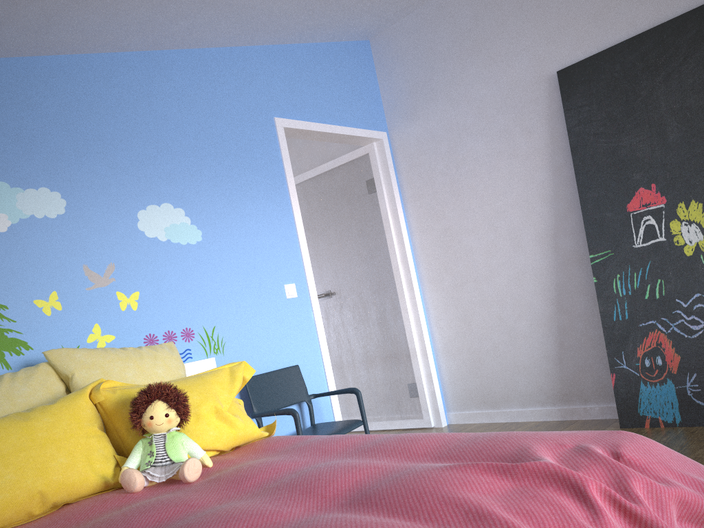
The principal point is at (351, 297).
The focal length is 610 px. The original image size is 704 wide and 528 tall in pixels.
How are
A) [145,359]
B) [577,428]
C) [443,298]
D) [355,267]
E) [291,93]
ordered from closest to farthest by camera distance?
[145,359]
[577,428]
[291,93]
[443,298]
[355,267]

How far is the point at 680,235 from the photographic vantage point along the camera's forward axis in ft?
9.96

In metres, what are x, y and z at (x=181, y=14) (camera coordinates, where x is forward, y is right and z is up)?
(2.82, -0.79, 1.31)

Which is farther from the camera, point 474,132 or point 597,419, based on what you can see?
point 474,132

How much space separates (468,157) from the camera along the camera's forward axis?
13.0ft

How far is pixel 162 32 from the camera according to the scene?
294 cm

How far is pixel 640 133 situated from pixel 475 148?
1.04 metres

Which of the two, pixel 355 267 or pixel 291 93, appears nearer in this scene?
pixel 291 93

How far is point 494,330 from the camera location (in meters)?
3.98

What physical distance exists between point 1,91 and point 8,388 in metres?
1.29

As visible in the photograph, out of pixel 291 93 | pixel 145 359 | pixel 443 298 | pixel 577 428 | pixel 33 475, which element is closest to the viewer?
pixel 33 475

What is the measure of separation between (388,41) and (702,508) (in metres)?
3.81

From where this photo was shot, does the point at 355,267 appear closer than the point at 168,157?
No

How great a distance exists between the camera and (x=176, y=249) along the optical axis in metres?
3.01

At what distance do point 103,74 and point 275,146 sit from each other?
102 centimetres

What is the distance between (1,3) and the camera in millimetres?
2169

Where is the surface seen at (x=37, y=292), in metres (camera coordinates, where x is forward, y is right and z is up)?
(2.52, -1.30, 0.02)

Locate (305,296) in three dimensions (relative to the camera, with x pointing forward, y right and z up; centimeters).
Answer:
(356, -27, 0)

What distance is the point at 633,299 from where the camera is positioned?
320 centimetres

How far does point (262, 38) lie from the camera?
140 inches

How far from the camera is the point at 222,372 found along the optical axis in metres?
2.39

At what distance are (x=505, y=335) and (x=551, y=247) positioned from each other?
65cm

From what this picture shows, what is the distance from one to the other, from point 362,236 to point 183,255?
5.75 ft
